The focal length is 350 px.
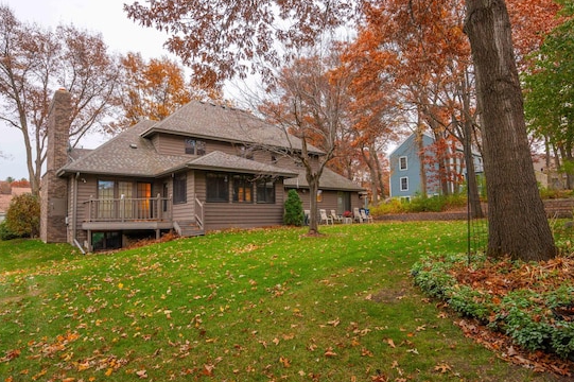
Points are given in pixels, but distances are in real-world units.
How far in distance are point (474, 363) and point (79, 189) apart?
1610 cm

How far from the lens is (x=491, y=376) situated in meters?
2.97

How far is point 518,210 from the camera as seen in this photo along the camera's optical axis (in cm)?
479

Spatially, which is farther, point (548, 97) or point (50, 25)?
point (50, 25)

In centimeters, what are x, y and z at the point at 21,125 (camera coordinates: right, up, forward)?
(-1707, 422, 2255)

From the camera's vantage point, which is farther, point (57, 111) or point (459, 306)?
point (57, 111)

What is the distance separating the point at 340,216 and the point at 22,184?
6475 cm

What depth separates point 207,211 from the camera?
15.1 m

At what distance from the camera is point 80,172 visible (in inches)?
583

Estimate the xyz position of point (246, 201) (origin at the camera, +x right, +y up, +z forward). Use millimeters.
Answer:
(-1928, -471, 16779)

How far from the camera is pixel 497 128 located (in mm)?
4927

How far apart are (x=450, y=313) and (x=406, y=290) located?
0.92m

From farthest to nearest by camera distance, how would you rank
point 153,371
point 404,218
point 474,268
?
point 404,218 > point 474,268 > point 153,371

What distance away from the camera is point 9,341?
4.98 metres

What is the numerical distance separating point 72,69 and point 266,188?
54.8ft

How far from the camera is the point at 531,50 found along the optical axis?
12792 millimetres

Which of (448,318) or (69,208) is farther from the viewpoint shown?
(69,208)

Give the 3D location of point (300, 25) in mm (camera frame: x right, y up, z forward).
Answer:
(336, 4013, 8361)

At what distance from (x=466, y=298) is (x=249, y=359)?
2.52m

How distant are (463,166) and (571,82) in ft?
57.9

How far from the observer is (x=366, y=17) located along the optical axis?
9143mm

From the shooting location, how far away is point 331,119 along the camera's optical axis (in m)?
11.7

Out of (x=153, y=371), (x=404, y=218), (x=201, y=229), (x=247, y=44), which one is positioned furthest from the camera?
(x=404, y=218)
